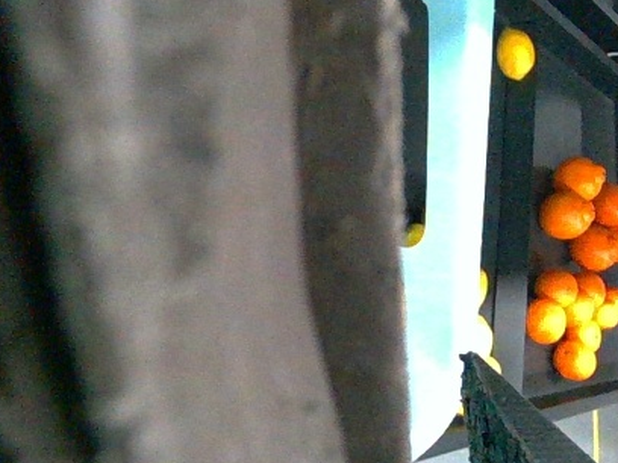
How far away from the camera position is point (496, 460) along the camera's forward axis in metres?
0.083

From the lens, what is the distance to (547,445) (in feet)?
0.247

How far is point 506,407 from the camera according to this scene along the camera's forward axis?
84 millimetres

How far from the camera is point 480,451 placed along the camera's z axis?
89 mm

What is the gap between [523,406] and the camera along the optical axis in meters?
0.084
